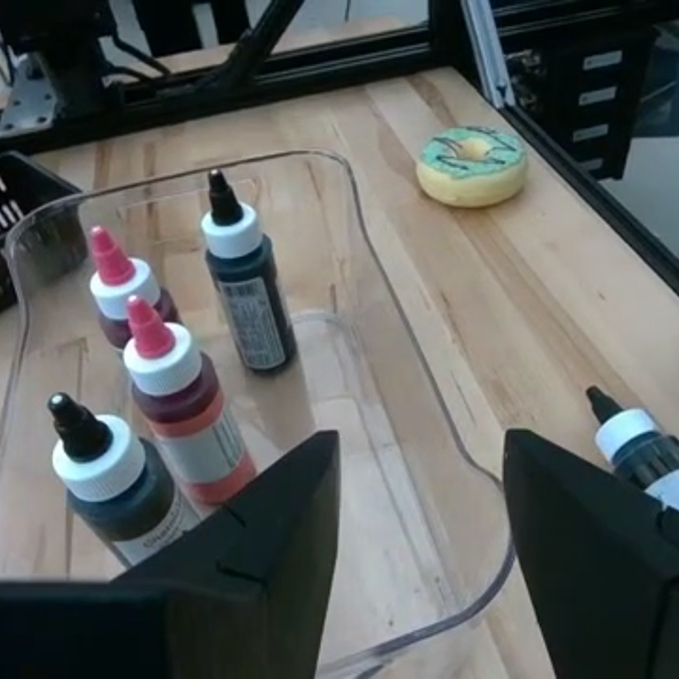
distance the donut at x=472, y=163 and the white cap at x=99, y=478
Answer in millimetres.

340 millimetres

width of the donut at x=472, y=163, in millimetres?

80 millimetres

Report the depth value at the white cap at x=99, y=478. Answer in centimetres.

20.5 centimetres

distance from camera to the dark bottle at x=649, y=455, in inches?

10.4 inches

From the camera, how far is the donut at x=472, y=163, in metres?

0.444 metres

